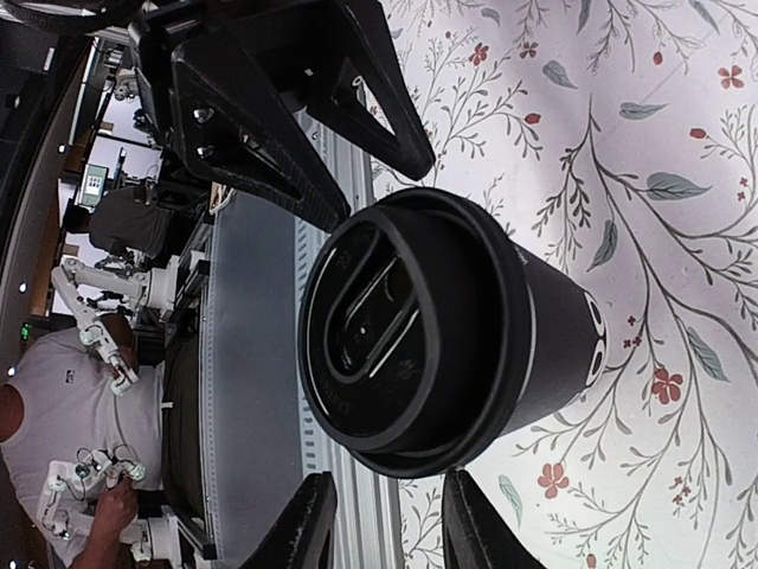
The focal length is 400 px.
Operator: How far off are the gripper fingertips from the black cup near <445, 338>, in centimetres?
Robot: Approximately 4.3 cm
